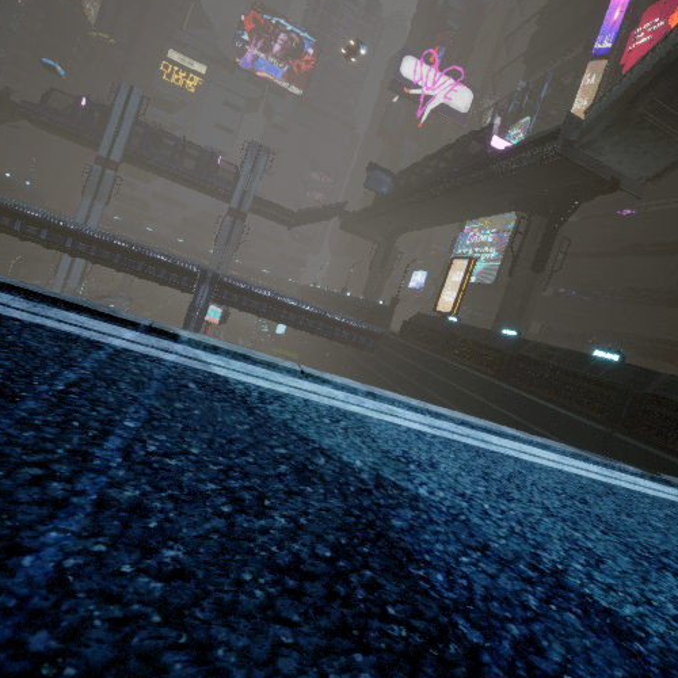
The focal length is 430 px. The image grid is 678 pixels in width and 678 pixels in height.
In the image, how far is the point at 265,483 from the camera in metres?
1.51

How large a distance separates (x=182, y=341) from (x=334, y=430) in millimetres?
1655

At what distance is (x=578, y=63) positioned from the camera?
126 ft

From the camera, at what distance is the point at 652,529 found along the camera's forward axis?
2651 mm

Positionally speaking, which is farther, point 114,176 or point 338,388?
point 114,176

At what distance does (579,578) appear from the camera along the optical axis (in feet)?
5.30

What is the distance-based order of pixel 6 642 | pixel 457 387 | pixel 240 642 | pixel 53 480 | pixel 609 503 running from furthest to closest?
1. pixel 457 387
2. pixel 609 503
3. pixel 53 480
4. pixel 240 642
5. pixel 6 642

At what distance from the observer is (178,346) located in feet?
10.2

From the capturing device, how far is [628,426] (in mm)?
12674

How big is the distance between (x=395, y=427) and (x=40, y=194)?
77.5 meters

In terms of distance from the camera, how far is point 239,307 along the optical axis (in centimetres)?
2916

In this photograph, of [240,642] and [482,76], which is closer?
[240,642]

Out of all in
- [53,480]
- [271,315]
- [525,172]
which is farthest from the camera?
[271,315]

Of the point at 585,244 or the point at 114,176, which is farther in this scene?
the point at 114,176

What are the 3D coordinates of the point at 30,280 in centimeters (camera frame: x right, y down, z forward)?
(-4859, -951, 6974)

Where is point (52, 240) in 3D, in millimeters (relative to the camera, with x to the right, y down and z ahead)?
(-16896, -5876, 25931)

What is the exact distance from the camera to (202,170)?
4926 centimetres

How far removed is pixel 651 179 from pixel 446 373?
1387cm

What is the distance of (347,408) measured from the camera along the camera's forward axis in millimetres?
3009

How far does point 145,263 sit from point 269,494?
96.2 feet

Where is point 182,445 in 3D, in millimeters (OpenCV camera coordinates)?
(-551, 372, 1574)

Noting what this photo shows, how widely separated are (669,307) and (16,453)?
101 ft

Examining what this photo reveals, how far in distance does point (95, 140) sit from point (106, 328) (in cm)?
5437
